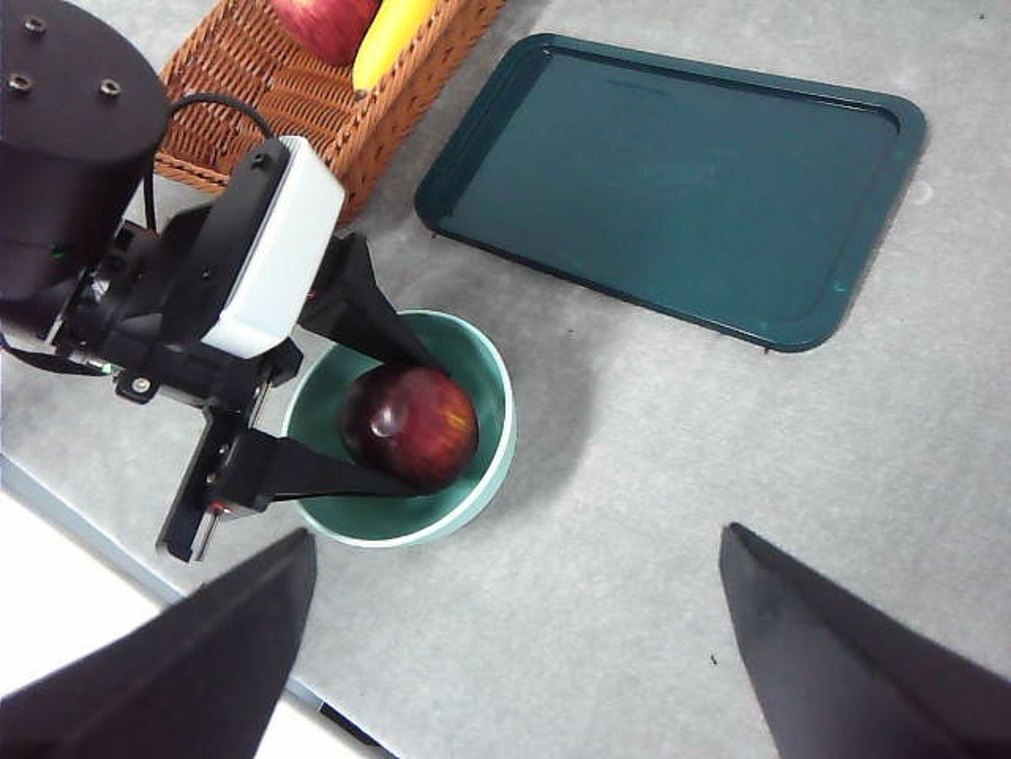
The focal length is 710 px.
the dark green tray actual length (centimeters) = 27.0
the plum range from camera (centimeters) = 31.7
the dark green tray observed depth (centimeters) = 40.7
